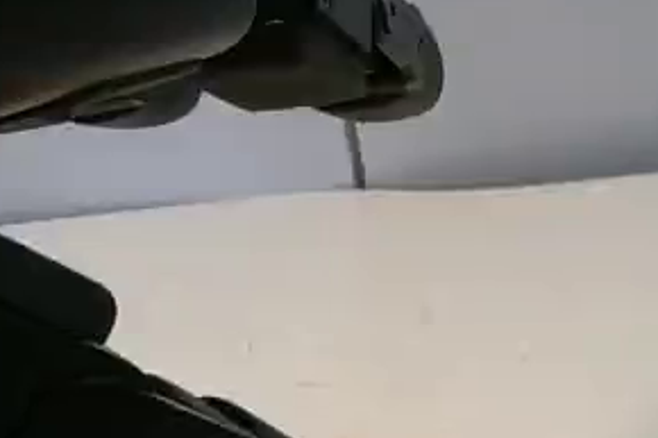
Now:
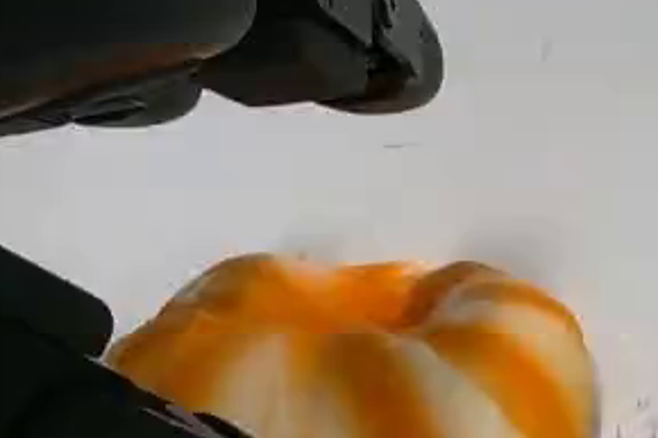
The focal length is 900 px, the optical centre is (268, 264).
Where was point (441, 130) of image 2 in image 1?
[344, 374]
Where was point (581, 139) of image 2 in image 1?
[454, 386]
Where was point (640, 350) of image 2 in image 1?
out of view
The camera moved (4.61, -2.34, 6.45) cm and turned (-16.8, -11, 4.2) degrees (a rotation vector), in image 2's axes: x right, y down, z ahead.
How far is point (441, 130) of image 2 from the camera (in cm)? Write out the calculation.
Match in image 1: (344, 374)
Lens distortion: small
With the camera's turn undone = (344, 374) rotated by (16.8, 11, -4.2) degrees = (524, 94)
Disparity in x = 524 − 441 = 83 px
Pixels from centre = 524 − 268 = 256 px
Depth = (focal length × move right − pixels from centre × move ahead) / disparity = (900 × 4.61 − 256 × 6.45) / 83 = (4149 − 1651.2) / 83 = 2497.8 / 83 = 30.1 cm
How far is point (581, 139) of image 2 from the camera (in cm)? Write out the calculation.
Match in image 1: (454, 386)
Lens distortion: small
With the camera's turn undone = (454, 386) rotated by (16.8, 11, -4.2) degrees = (646, 97)
Disparity in x = 646 − 581 = 65 px
Pixels from centre = 646 − 268 = 378 px
Depth = (focal length × move right − pixels from centre × move ahead) / disparity = (900 × 4.61 − 378 × 6.45) / 65 = (4149 − 2438.1) / 65 = 1710.9 / 65 = 26.3 cm
